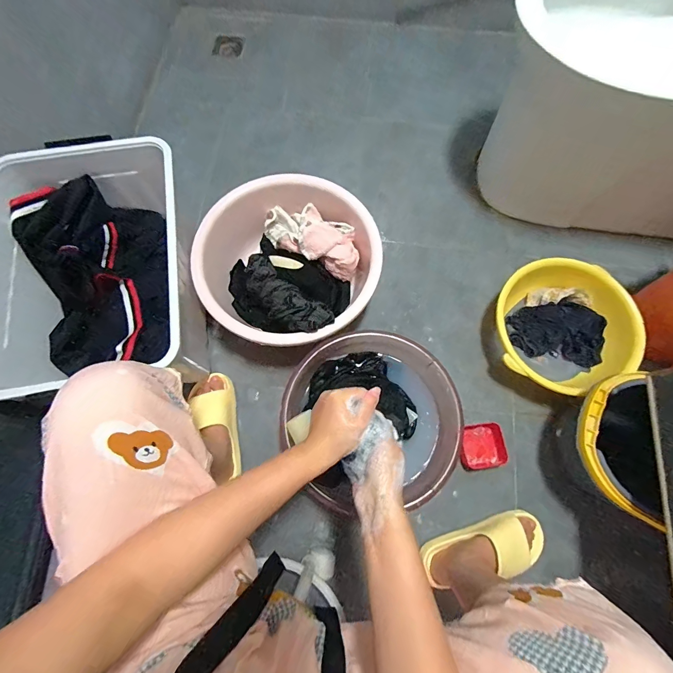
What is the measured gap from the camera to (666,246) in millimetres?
785

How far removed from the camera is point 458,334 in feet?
2.71

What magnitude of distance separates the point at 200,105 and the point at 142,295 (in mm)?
707

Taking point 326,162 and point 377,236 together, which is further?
point 326,162

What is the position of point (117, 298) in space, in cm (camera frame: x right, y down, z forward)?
(-47.7, -8.3, 78.0)

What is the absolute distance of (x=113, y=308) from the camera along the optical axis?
772 millimetres

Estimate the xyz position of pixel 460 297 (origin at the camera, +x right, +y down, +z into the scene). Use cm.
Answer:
(29.5, -9.4, 85.1)

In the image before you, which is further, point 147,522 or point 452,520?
point 452,520

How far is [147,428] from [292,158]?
869 millimetres

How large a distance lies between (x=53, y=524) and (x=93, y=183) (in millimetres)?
605

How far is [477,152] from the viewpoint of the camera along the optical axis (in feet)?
3.05

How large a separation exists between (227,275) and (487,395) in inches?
25.49

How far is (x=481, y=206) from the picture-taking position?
2.945ft

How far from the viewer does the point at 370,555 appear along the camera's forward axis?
37.5 centimetres

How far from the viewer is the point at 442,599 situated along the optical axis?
24.93 inches

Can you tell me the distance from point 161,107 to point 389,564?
1.27m

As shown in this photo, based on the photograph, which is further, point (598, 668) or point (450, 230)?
point (450, 230)

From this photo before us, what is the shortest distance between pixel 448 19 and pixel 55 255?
1.23 meters

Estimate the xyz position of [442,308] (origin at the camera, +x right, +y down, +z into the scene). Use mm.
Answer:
(252, -67, 851)

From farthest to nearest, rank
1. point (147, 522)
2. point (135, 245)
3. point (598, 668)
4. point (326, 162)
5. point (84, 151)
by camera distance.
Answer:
point (326, 162)
point (135, 245)
point (84, 151)
point (147, 522)
point (598, 668)

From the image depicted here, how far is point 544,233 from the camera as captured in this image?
0.86 metres

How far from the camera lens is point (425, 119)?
38.75 inches

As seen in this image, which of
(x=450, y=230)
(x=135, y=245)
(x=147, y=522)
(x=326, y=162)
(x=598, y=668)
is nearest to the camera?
(x=598, y=668)
